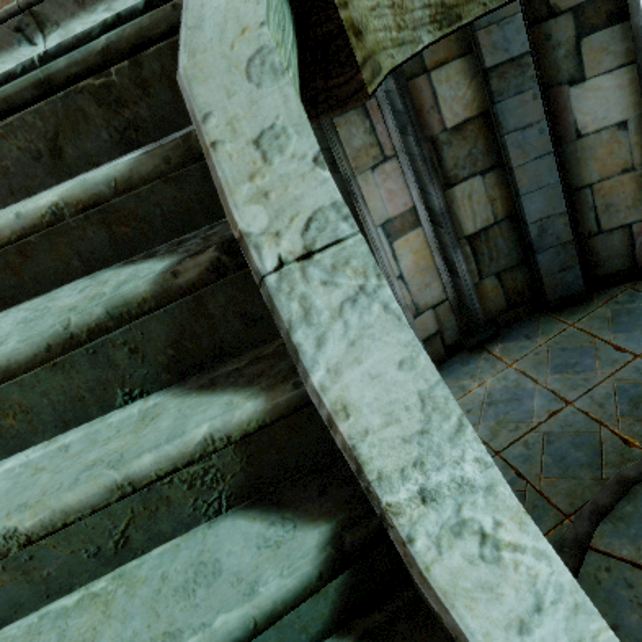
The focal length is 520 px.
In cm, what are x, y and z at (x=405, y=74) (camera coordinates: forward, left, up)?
(522, -89, 257)

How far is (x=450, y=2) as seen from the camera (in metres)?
2.29

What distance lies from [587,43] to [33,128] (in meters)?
5.51

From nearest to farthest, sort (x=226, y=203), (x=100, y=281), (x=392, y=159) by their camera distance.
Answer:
(x=226, y=203) < (x=100, y=281) < (x=392, y=159)

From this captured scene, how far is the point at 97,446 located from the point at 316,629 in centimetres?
67

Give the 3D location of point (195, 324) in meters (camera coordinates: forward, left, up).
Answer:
(1.39, 0.32, 0.00)

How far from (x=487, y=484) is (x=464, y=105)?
5224 mm

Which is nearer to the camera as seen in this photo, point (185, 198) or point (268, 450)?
point (268, 450)

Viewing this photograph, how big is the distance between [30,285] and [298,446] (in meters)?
0.94

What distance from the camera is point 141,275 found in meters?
1.38

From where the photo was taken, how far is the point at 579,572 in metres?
4.02

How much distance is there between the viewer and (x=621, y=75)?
5180 mm

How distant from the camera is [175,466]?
4.08 ft

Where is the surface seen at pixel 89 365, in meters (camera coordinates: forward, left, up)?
(1.41, 0.60, -0.11)

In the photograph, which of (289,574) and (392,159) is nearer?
(289,574)

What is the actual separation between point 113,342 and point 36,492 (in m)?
0.38

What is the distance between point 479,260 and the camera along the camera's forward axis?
20.6 ft

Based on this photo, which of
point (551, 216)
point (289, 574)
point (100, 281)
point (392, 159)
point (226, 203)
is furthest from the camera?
point (551, 216)

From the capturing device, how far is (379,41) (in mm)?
1908

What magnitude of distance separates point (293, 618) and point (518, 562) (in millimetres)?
493

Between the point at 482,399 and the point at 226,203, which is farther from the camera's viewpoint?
the point at 482,399

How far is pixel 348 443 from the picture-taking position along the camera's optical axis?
1.13 meters

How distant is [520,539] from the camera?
1.10 meters
